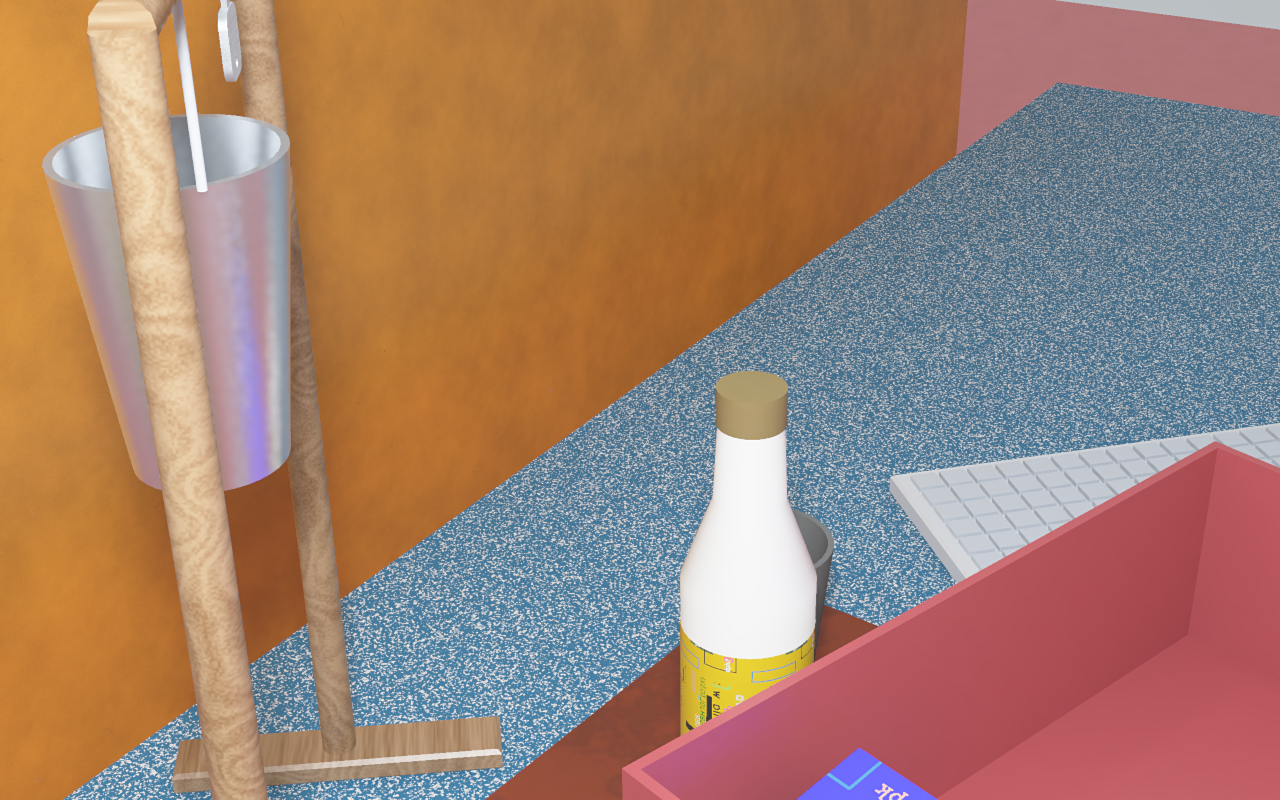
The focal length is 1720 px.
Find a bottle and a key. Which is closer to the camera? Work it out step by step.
Bottle: at (745, 561), depth ≈ 72.6 cm
Key: at (229, 40), depth ≈ 60.9 cm
Compare the depths: 60.9 < 72.6
Answer: key
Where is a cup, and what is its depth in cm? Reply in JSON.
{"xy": [224, 278], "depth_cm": 54.9}
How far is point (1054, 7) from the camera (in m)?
5.089
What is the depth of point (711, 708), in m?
0.758
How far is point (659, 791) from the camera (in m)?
0.656
